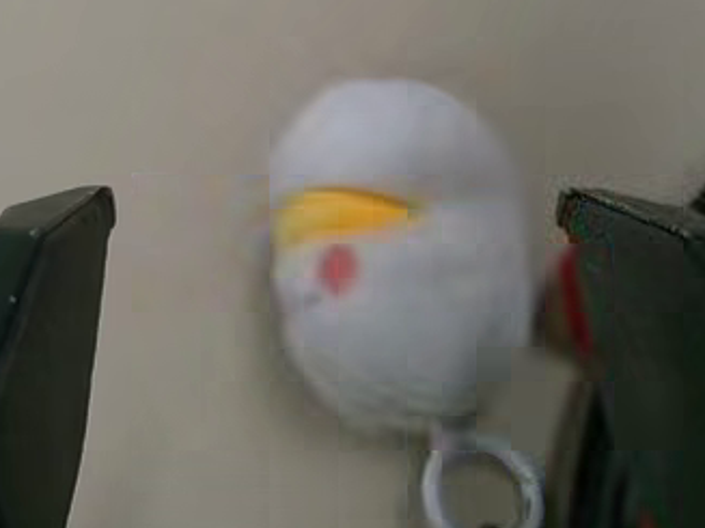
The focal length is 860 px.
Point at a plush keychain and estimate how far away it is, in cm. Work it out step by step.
Pixel: (402, 253)
Opposite edges: (283, 334), (529, 322)
Size in pixels = √((529 − 283)² + (334 − 322)²) = 246 px
Actual size ≈ 4.4 cm
Depth = focal length × actual size ÷ size in pixels = 860 × 4.4 ÷ 246 = 15.4 cm
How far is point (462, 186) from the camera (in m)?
0.150
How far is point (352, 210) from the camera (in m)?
0.149
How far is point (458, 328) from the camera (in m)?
0.142
